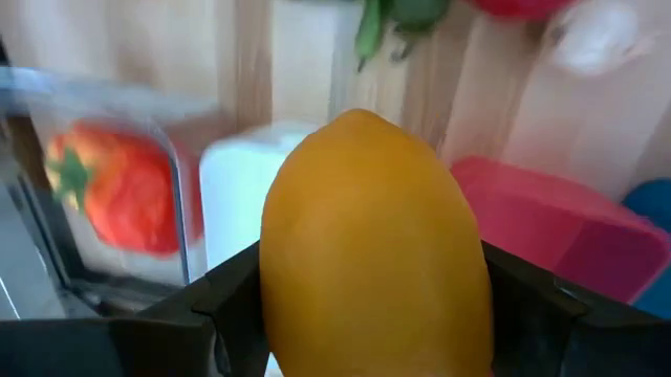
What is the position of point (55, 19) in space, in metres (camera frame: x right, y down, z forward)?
(-0.216, -0.132, 0.256)

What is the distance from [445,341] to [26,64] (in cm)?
37.3

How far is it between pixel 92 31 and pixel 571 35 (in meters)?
0.323

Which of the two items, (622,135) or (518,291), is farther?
(622,135)

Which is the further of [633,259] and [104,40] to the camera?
[104,40]

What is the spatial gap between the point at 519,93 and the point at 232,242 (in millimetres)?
217

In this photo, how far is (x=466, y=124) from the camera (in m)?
0.240

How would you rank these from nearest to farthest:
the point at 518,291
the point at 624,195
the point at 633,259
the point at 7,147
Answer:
the point at 518,291, the point at 633,259, the point at 624,195, the point at 7,147

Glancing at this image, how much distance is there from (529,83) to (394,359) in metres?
0.217

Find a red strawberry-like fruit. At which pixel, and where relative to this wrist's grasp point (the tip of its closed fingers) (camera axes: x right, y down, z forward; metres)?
[116,189], offset (-0.139, -0.021, 0.085)

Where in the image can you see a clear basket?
(126, 136)

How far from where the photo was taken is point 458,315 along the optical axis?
74 mm

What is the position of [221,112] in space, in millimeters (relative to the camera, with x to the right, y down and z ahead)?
(-93, -63, 267)

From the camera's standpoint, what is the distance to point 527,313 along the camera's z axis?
70 mm

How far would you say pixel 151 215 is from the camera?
201mm

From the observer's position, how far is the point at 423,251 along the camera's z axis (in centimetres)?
7.3

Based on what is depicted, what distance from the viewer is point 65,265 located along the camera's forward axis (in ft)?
1.214

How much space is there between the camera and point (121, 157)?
19.8 cm

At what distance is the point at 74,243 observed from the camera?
0.369 m
